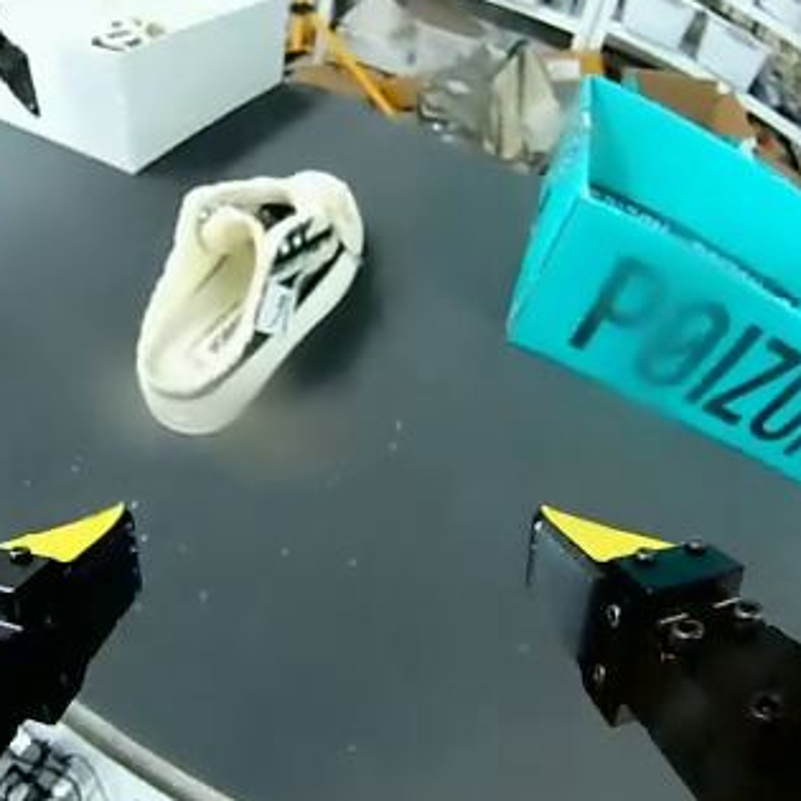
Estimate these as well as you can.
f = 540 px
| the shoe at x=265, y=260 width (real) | 12cm |
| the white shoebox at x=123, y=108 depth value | 46cm |
